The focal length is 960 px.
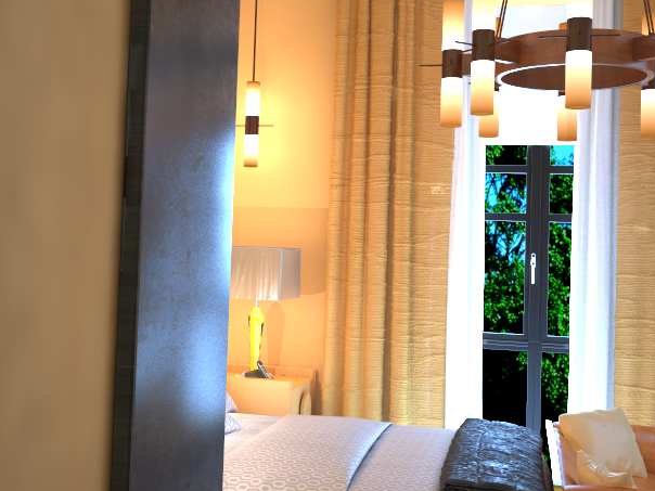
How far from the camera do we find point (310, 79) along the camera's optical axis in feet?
20.0

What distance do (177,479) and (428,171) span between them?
13.0 ft

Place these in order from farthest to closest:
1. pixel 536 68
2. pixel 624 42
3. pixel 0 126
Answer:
1. pixel 536 68
2. pixel 624 42
3. pixel 0 126

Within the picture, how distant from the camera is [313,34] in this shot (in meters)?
6.09

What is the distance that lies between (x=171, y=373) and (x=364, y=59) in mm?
4122

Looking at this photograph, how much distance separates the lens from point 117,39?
5.73ft

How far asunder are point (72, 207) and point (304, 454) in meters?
2.51

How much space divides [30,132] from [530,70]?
3.11 meters

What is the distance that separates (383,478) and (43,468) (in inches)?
94.3

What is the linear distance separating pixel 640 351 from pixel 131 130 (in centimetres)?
439

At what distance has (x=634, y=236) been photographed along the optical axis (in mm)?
5550

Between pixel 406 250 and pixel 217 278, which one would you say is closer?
pixel 217 278

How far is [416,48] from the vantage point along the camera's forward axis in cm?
581

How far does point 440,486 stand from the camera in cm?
358

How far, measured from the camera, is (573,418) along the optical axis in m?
4.71

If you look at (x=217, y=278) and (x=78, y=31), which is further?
(x=217, y=278)

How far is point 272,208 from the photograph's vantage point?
613cm

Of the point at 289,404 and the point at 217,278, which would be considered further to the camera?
the point at 289,404

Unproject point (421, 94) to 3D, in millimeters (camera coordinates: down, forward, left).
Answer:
(-906, 5790, -561)

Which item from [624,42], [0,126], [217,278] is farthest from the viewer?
[624,42]

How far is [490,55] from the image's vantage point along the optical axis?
11.9 feet

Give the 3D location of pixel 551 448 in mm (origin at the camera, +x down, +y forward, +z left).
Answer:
(837, 4100, -922)

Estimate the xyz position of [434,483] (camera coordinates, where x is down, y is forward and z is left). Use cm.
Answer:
(90, 372, -40)
